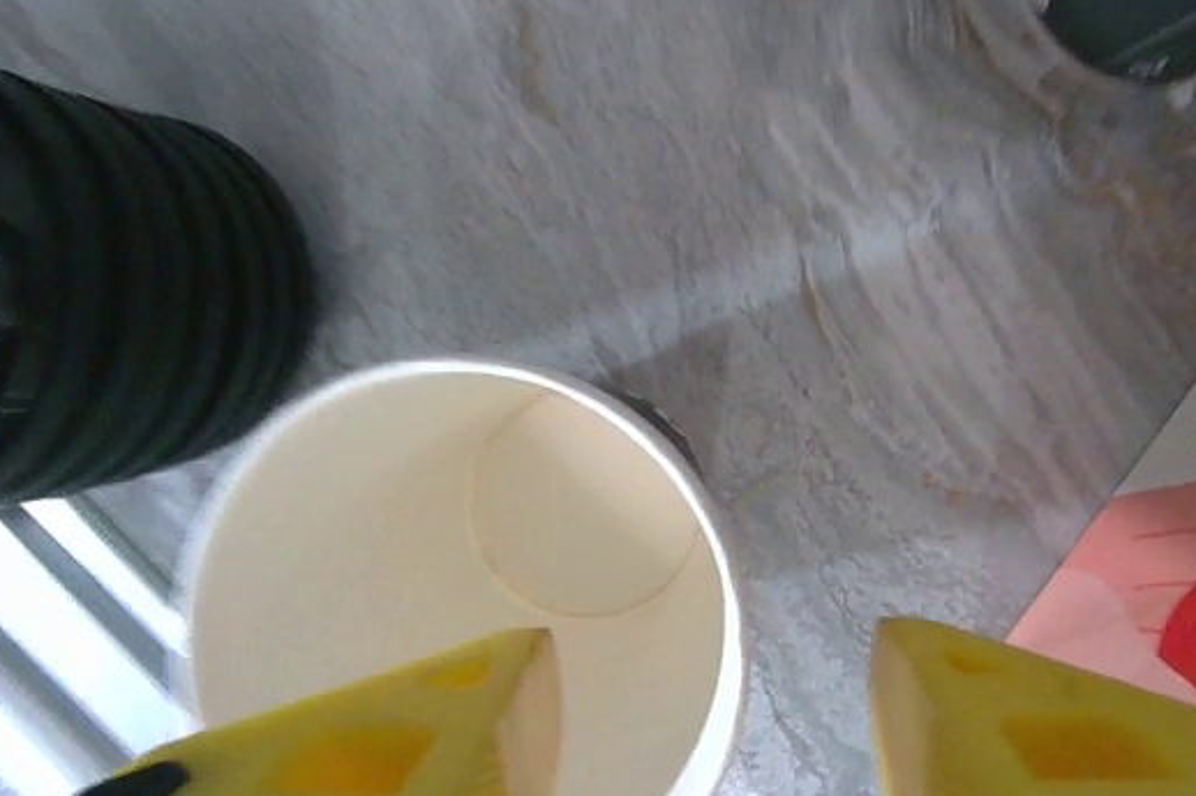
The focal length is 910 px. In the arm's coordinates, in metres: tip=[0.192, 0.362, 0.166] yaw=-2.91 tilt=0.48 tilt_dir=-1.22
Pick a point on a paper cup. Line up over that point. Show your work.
Paper cup: pixel (423, 508)
Going straight down, the gripper lands at: (734, 569)
Offset right in the image: about -0.077 m
Offset up in the image: about -0.002 m
Image right, in the arm's axes = (cos(yaw), sin(yaw)) = (cos(-2.91), sin(-2.91)) = (-0.973, -0.230)
Image up, in the arm's axes = (-sin(yaw), cos(yaw)) = (0.230, -0.973)
Move = offset right * image right + offset up * image up = -0.077 * (-0.973, -0.230) + (-0.002) * (0.230, -0.973) = (0.074, 0.020) m
Target = tip + move = (0.192, 0.362) + (0.074, 0.020) = (0.266, 0.382) m
Distance to move = sqrt(0.074^2 + 0.020^2) = 0.077 m
Lined up already (within 0.02 m)? 0.077 >= 0.02, so no
